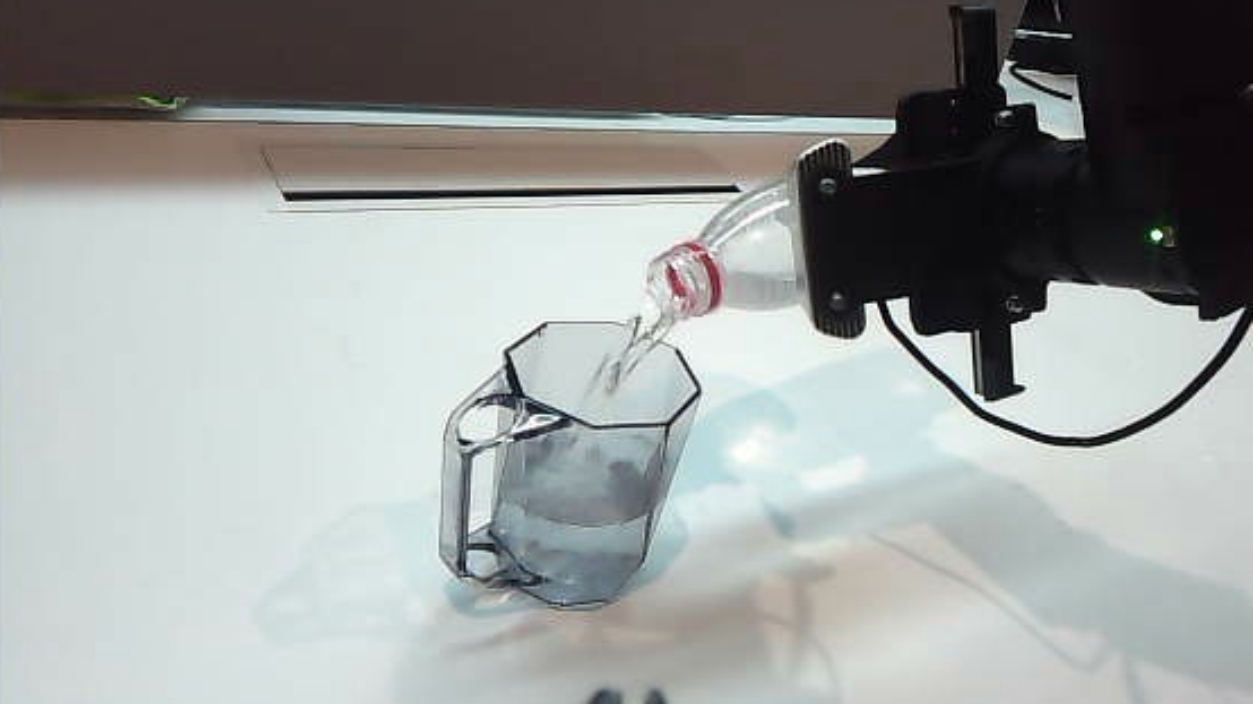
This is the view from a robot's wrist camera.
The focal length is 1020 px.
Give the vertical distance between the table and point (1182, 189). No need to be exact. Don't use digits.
ten inches
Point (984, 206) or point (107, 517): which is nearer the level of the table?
point (107, 517)
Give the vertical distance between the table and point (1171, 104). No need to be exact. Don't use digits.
eleven inches
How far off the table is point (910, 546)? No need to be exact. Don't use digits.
zero inches
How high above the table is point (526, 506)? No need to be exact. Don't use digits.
two inches
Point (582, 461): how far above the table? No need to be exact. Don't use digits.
three inches
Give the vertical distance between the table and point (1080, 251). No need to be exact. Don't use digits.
eight inches
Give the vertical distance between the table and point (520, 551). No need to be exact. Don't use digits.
one inch
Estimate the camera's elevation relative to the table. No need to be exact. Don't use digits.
thirteen inches
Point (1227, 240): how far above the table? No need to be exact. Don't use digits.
nine inches
